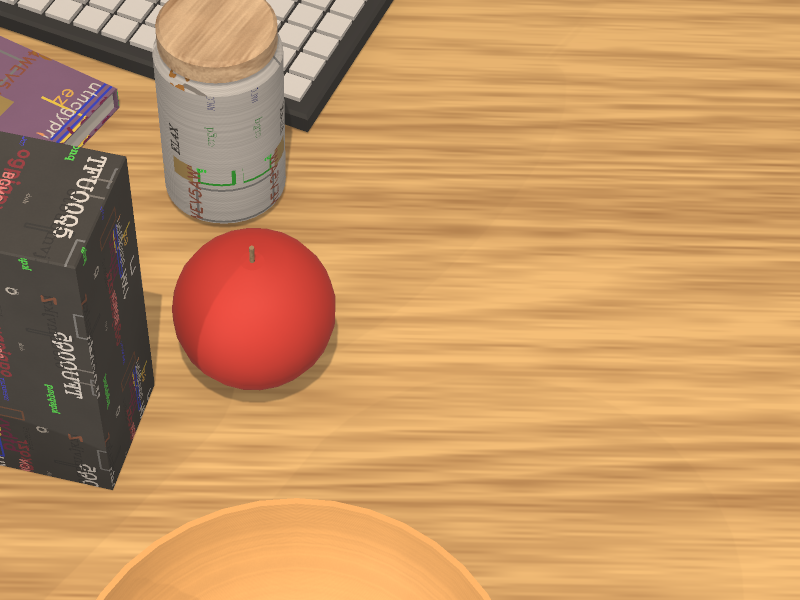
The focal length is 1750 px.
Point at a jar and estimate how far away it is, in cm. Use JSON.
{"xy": [220, 107], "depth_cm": 89.0}
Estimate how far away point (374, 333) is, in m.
0.93
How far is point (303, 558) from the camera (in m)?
0.81
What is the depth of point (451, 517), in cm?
85.7
